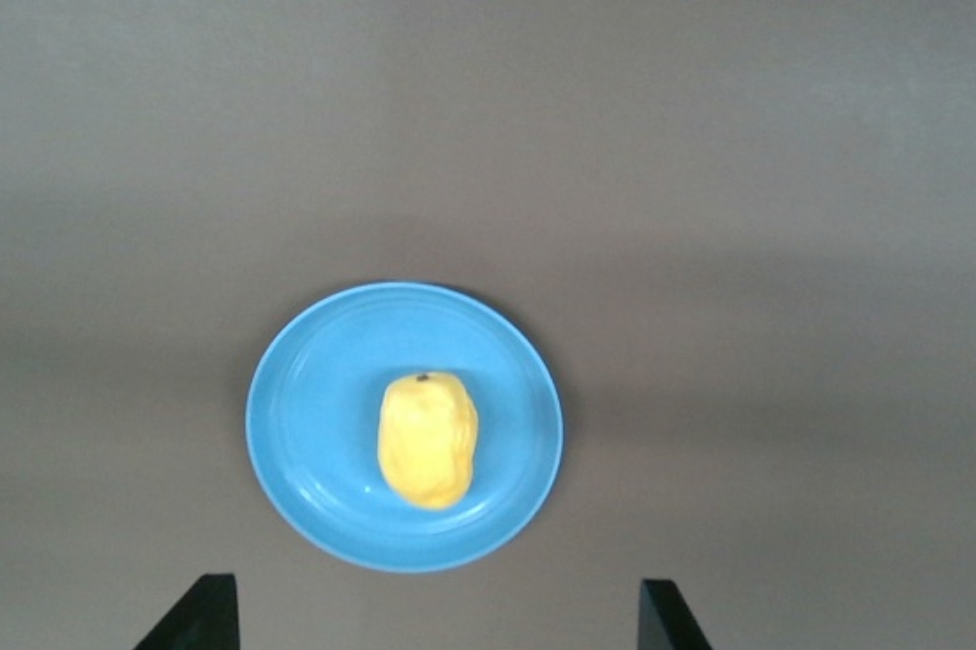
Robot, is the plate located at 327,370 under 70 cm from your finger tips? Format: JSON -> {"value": true}
